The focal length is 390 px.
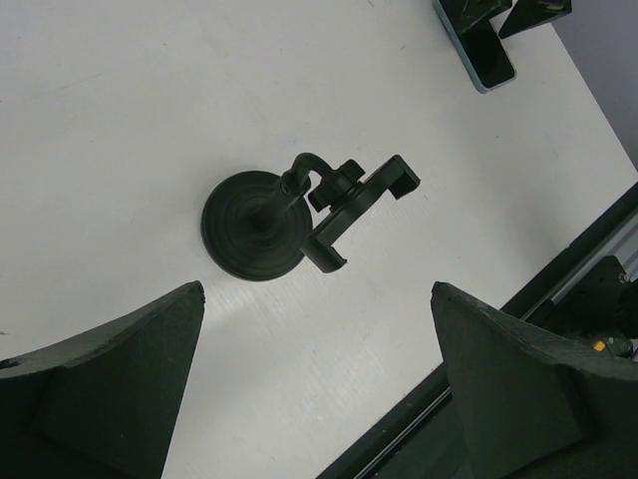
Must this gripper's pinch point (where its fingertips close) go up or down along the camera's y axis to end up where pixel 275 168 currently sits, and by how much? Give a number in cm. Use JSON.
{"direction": "up", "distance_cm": 10.0}

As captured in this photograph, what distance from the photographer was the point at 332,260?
0.205m

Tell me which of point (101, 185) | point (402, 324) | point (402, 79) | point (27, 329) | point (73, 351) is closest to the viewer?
point (73, 351)

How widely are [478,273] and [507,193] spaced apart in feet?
0.404

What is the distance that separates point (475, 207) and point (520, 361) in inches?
17.64

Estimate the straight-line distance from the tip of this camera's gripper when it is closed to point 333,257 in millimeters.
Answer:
57

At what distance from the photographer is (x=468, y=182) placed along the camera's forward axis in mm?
500

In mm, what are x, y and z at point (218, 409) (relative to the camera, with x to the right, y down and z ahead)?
(-96, 153, 364)

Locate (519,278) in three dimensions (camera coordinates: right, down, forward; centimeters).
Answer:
(25.8, 4.3, 50.4)

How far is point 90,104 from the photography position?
368 mm

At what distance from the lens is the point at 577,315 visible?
19.83 inches

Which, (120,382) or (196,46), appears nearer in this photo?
(120,382)

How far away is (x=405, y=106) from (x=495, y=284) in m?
0.251

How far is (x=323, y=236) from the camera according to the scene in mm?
203

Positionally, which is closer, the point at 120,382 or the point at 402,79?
the point at 120,382

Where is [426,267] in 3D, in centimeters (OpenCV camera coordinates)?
(12.3, 2.6, 46.0)

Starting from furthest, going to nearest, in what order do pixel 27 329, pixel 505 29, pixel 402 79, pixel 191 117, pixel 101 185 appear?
pixel 505 29
pixel 402 79
pixel 191 117
pixel 101 185
pixel 27 329

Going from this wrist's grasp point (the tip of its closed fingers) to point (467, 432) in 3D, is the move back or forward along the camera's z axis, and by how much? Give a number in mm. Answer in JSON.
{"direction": "back", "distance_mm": 34}

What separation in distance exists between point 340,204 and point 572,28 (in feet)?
2.116

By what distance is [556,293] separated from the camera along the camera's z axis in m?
0.517

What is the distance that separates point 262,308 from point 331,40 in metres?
0.326

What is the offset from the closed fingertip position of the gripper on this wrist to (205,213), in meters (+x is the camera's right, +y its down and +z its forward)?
(-0.110, -0.049, 0.229)

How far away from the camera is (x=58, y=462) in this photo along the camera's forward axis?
0.232ft

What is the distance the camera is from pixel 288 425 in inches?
15.04

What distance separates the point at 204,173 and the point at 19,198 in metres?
0.160

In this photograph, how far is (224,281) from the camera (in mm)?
383

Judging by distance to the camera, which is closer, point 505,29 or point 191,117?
point 191,117
